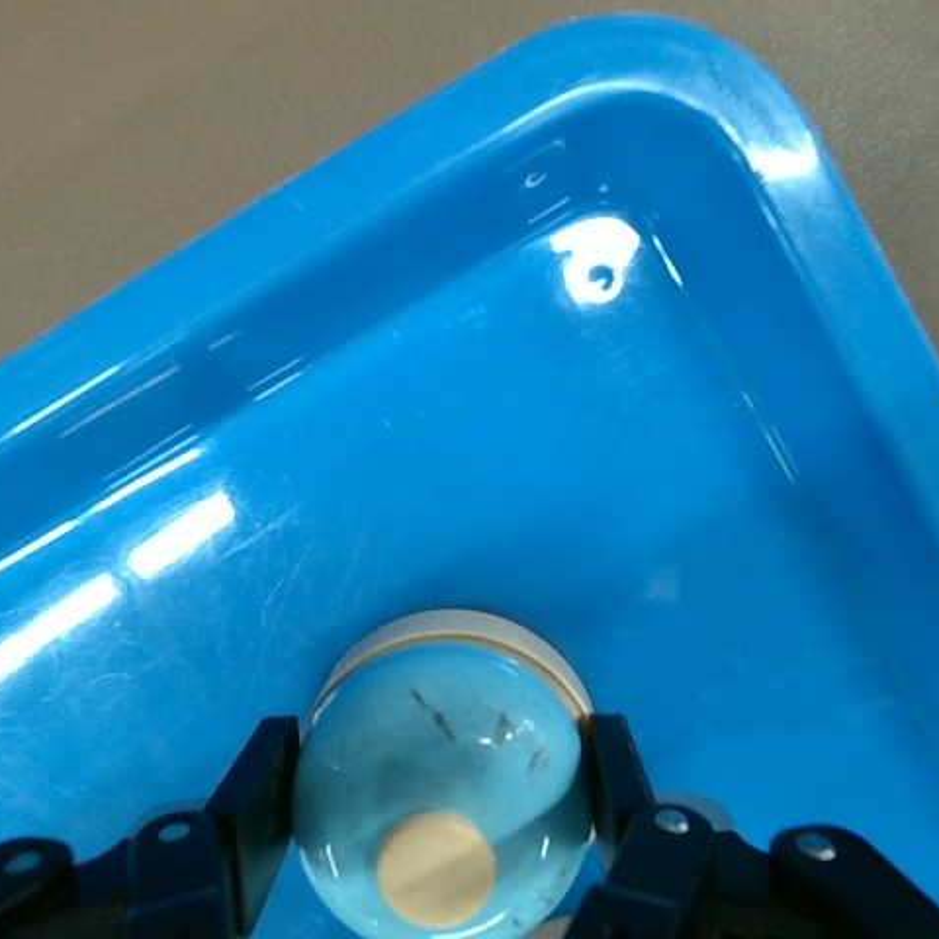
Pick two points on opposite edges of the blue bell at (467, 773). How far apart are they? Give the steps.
Real size ≈ 5.3 cm
Edge pixels: (296, 773), (589, 773)
Apparent size = 589 - 296 = 293 px
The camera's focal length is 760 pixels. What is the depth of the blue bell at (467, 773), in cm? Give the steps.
Distance from the camera = focal length · real size / apparent size = 760 · 5.3 / 293 = 13.7 cm
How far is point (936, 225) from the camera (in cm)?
15.9
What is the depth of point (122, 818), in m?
0.171
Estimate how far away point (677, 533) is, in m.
0.163
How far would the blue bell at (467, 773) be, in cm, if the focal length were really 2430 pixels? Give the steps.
Distance from the camera = focal length · real size / apparent size = 2430 · 5.3 / 293 = 44.0 cm
